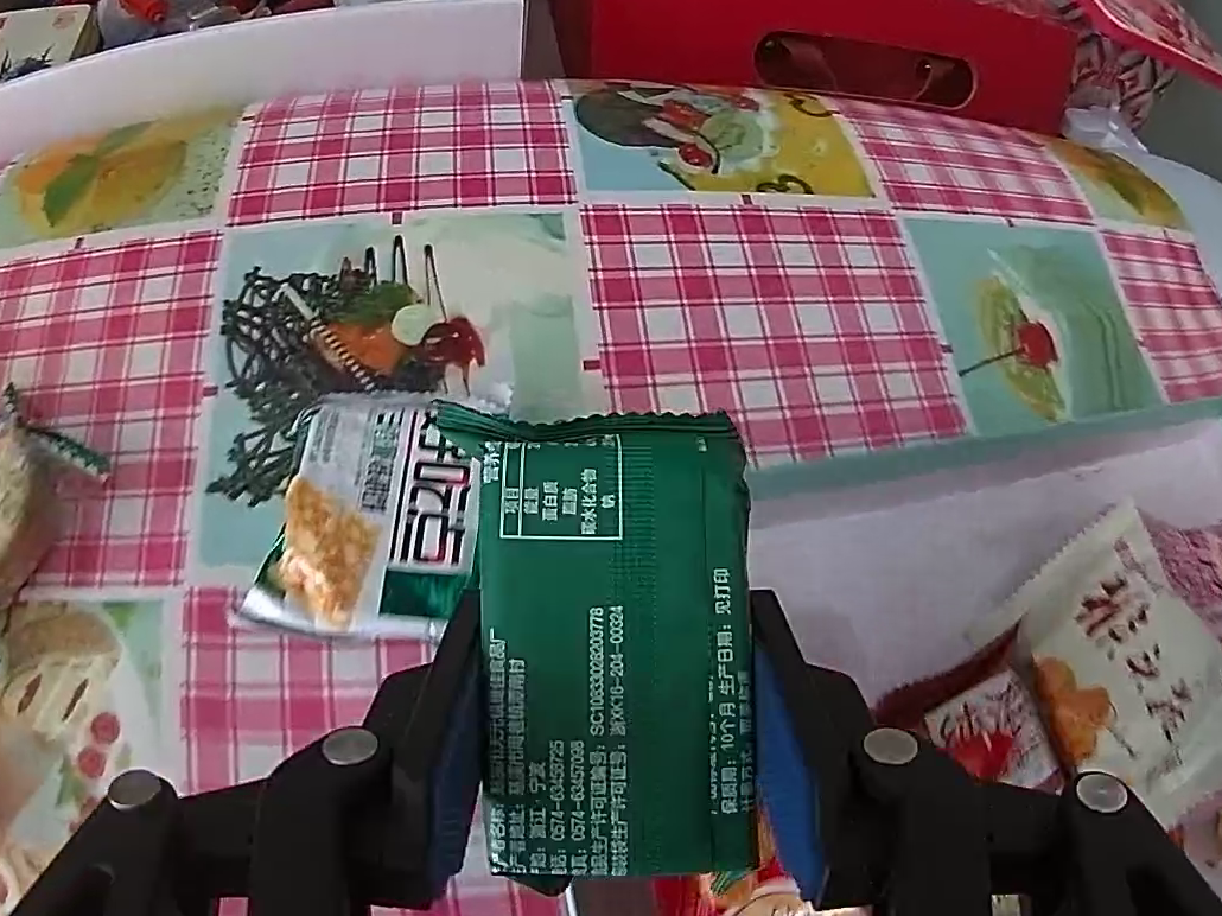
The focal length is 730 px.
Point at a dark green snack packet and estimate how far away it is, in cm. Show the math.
Pixel: (610, 553)
Edges: (483, 641), (747, 632)
Size in pixels = sqrt((747 - 483)^2 + (641 - 632)^2) = 264 px
Real size: about 3.9 cm
Depth = focal length * real size / size in pixels = 730 * 3.9 / 264 = 10.8 cm
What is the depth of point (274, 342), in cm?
21.0
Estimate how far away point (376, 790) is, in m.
0.073
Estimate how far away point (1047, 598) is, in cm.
17.3
